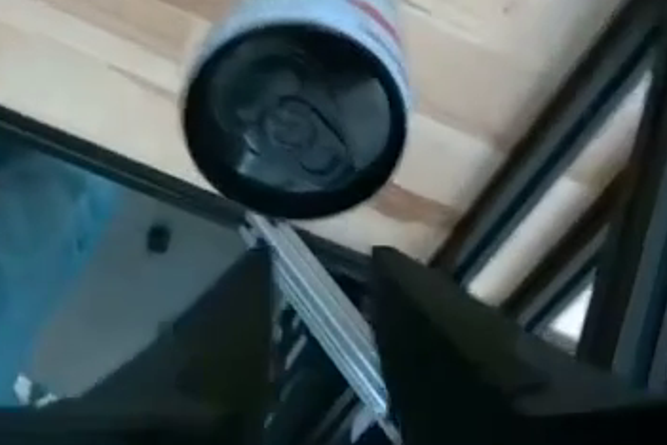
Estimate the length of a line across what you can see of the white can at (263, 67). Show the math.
True span ≈ 5.2 cm
Endpoints: (185, 78), (403, 49)
Apparent span = √((403 − 185)² + (78 − 49)²) = 220 px
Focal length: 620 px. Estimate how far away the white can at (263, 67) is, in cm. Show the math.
Depth = focal length × true span ÷ apparent span = 620 × 5.2 ÷ 220 = 14.7 cm
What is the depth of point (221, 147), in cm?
15.4
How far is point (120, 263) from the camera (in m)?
1.532
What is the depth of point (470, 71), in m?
0.299
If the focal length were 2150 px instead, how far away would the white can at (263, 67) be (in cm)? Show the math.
Depth = focal length × true span ÷ apparent span = 2150 × 5.2 ÷ 220 = 50.8 cm
